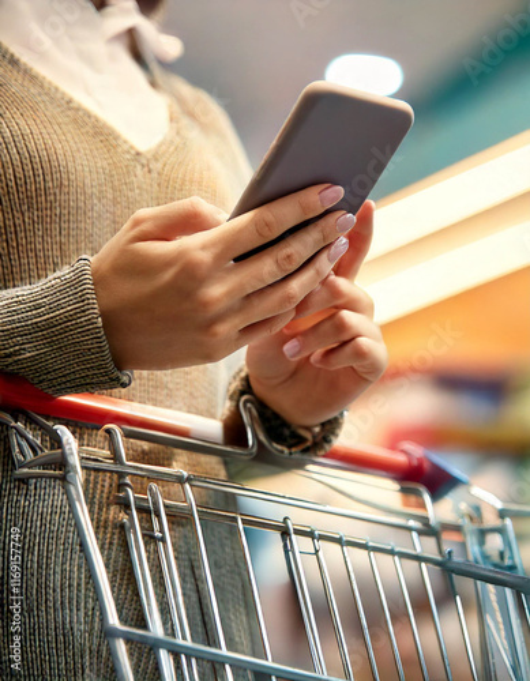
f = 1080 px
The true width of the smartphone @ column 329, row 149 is 7.0 cm.
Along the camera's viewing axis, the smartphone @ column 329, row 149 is 63.5 cm out.
